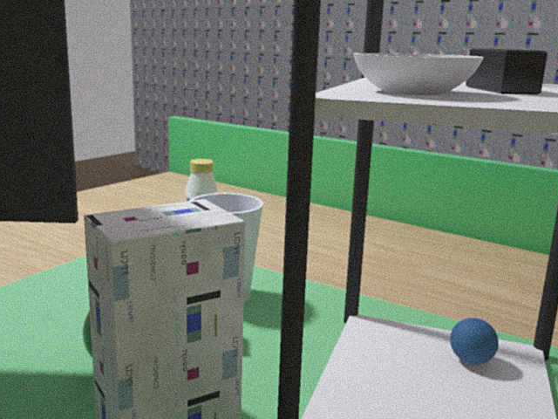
What distance separates the block at pixel <508, 71> from the camera? Answer in inches.
Answer: 15.1 inches
the depth at the bowl at pixel <417, 72>? Answer in inches.
Answer: 13.5 inches
What's the depth of the ball at pixel <474, 340> in this frame? Answer in inches.
Answer: 19.6 inches
For this image, determine the depth of the point at <468, 180>. Answer in inches.
Answer: 34.8 inches
Given the point at <227, 413> and the point at <460, 112>, return the one closer to the camera.
Answer: the point at <460, 112>
